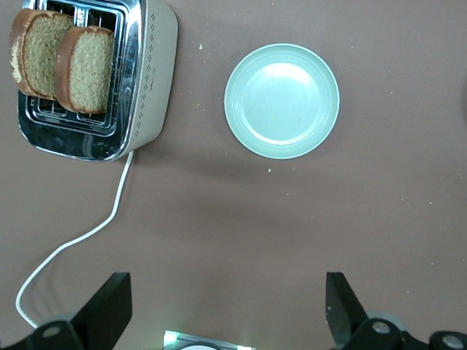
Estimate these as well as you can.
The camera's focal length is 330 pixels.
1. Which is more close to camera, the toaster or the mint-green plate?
toaster
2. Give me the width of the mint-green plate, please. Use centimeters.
19.9
